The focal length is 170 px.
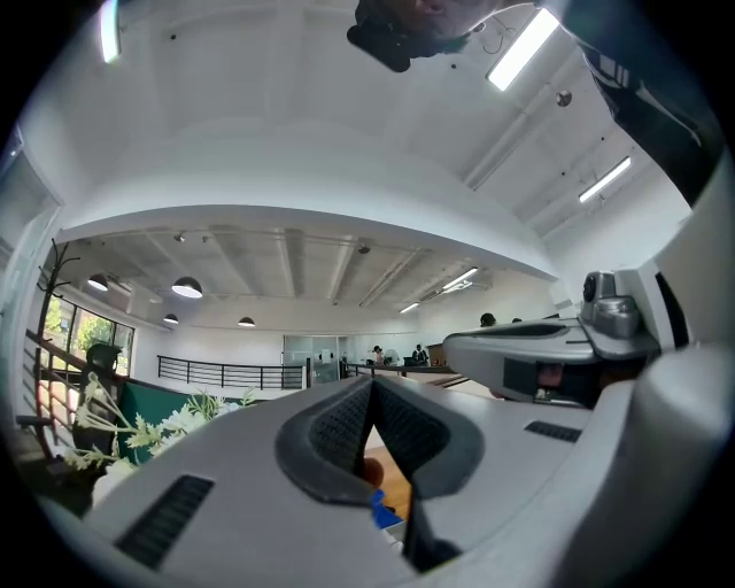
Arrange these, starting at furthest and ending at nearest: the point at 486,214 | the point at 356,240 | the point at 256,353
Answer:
1. the point at 256,353
2. the point at 356,240
3. the point at 486,214

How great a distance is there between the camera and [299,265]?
4.534 metres

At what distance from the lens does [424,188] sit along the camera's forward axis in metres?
1.690

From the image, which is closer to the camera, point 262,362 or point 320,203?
point 320,203

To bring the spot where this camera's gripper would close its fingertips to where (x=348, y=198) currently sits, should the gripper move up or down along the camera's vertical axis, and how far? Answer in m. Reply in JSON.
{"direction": "up", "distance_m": 0.786}

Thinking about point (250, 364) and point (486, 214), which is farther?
point (250, 364)

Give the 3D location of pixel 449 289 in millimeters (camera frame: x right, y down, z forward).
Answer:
(2311, -52, 4648)

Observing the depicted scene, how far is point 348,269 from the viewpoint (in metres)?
4.894

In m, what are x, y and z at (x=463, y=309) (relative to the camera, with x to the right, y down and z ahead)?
(3.203, 0.596, 5.387)

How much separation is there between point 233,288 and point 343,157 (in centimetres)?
593.9

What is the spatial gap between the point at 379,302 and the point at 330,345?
269.1 centimetres

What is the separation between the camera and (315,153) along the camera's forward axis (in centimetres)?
139.1

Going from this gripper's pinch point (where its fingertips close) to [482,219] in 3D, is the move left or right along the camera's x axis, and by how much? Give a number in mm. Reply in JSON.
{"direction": "right", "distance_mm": 1487}

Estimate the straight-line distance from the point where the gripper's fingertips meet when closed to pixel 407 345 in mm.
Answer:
7156

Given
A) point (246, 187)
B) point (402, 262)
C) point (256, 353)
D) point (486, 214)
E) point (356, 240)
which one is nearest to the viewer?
point (246, 187)

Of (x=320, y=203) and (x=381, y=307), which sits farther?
(x=381, y=307)

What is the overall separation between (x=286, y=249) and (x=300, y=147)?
2.763 meters

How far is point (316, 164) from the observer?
4.345 feet

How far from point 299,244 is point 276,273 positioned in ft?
5.377

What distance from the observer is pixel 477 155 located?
1.868 m

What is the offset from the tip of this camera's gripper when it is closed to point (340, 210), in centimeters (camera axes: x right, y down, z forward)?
(-20.4, -63.4, 105.5)

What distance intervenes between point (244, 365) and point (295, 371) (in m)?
1.964

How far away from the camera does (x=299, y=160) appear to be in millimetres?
1290

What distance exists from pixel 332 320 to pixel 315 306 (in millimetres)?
933

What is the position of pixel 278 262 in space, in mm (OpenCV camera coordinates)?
(-2389, -787, 4304)

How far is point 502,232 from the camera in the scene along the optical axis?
203.2 cm

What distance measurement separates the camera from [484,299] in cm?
476.5
